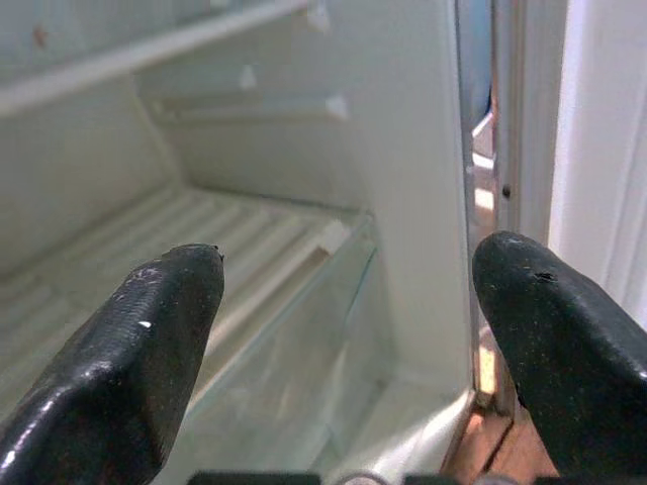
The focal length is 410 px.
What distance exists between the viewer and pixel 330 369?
13.97 inches

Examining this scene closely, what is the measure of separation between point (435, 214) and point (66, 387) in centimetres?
29.8

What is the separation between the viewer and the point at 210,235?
35.4 cm

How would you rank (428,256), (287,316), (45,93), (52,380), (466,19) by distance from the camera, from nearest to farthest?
1. (52,380)
2. (45,93)
3. (466,19)
4. (287,316)
5. (428,256)

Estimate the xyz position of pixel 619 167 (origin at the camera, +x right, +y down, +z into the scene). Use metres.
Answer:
(0.157, -0.039, 0.218)

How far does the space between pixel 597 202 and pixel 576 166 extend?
24 mm

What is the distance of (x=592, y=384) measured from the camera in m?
0.062

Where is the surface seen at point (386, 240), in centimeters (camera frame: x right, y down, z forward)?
(5.4, 0.0, 36.5)

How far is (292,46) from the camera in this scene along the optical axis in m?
0.293

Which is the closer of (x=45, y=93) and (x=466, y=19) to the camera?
(x=45, y=93)

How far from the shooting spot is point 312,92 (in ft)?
1.012

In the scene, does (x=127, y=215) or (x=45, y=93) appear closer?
(x=45, y=93)

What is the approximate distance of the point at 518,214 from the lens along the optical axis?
0.285 m

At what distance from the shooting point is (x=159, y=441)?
68 mm

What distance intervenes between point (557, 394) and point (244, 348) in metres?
0.203

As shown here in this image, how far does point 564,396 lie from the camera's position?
68 mm

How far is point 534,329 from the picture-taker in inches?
2.95

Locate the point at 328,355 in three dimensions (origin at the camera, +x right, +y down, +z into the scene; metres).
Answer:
(0.002, 0.096, 0.346)

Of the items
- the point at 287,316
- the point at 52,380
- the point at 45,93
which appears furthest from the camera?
the point at 287,316

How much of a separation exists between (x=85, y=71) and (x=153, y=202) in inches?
10.94

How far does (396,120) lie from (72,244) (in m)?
0.333

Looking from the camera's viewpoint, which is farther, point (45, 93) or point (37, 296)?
point (37, 296)

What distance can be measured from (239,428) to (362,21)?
0.902 ft
